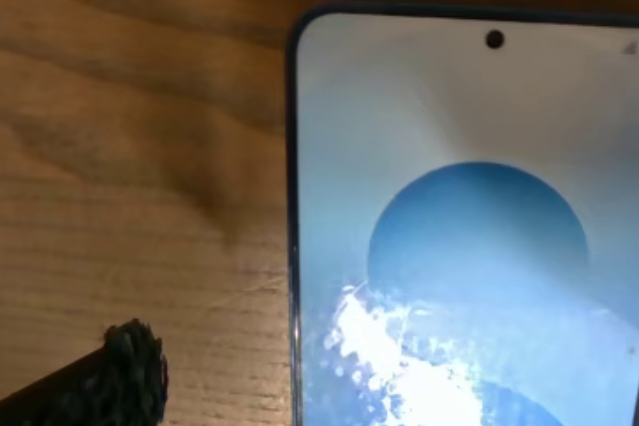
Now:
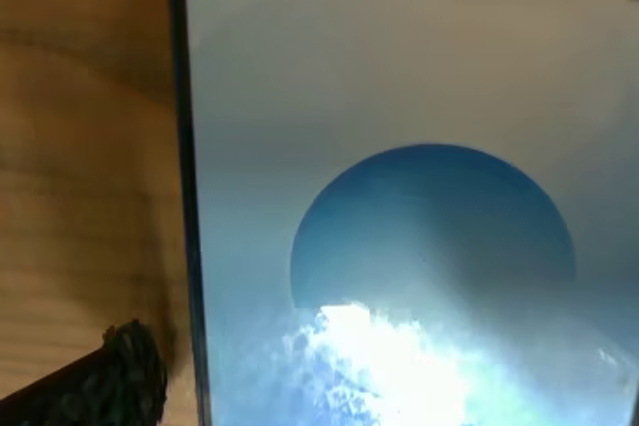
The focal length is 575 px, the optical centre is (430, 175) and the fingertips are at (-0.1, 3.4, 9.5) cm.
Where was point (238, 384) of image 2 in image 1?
[323, 354]
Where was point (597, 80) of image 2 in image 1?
[599, 112]
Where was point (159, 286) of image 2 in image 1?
[262, 277]
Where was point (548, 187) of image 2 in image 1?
[566, 195]
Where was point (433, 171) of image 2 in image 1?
[479, 183]
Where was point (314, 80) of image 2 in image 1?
[387, 116]
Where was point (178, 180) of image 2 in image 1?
[284, 193]
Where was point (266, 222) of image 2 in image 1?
[349, 223]
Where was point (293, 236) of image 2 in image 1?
[370, 235]
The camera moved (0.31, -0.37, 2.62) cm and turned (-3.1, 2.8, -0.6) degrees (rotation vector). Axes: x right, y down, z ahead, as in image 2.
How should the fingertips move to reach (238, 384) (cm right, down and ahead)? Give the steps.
Same point in image 1: (323, 354)
Lens distortion: small
Corrected for the turn = (323, 354) rotated by (3.1, -2.8, 0.6) degrees = (294, 321)
Disparity in y = 321 - 384 = -63 px
Pixels from centre = 321 - 175 = 146 px
Depth = (focal length · move down - pixels from centre · move ahead) / disparity = (575 · (-0.37) - 146 · 2.62) / (-63) = (-212.75 - 382.52) / (-63) = -595.27 / (-63) = 9.4 cm
Right of the camera = (x - centre x) · depth / focal length = (238 - 430) · 9.4 / 575 = -3.1 cm
Down from the camera = (y - centre y) · depth / focal length = (384 - 175) · 9.4 / 575 = 3.4 cm
From the fingertips = (right, down, depth) - fingertips = (-3.1, 3.4, 9.4) - (-0.1, 3.4, 9.5) = (-3.0, 0.0, -0.1) cm
Is that point where the fingertips would close? maybe
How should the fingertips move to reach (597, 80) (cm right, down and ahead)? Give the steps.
Same point in image 1: (599, 112)
Lens distortion: small
Corrected for the turn = (599, 112) rotated by (3.1, -2.8, 0.6) degrees = (571, 83)
Disparity in x = 571 - 597 = -26 px
Pixels from centre = 571 - 430 = 141 px
Depth = (focal length · move right - pixels from centre · move ahead) / disparity = (575 · 0.31 - 141 · 2.62) / (-26) = (178.25 - 369.42) / (-26) = -191.17 / (-26) = 7.4 cm
Right of the camera = (x - centre x) · depth / focal length = (597 - 430) · 7.4 / 575 = 2.1 cm
Down from the camera = (y - centre y) · depth / focal length = (80 - 175) · 7.4 / 575 = -1.2 cm
From the fingertips = (right, down, depth) - fingertips = (2.1, -1.2, 7.4) - (-0.1, 3.4, 9.5) = (2.2, -4.6, -2.1) cm
Is that point where the fingertips would close? no
